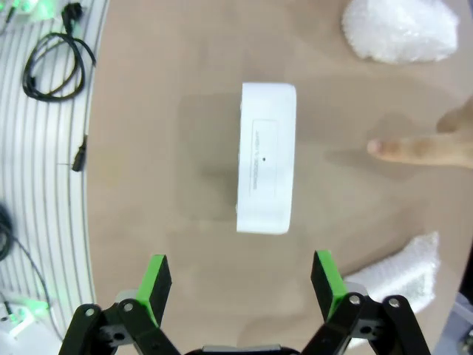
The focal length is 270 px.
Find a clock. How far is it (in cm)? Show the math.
Location: (266, 155)
Endpoints: (263, 233), (269, 83)
Apparent size = sqrt((269 - 263)^2 + (233 - 83)^2) = 150 px
Physical size ≈ 13.2 cm
Depth = focal length * physical size / apparent size = 270 * 13.2 / 150 = 23.8 cm
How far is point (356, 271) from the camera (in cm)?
31.6
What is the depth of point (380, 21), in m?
0.213
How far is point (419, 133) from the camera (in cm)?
29.9
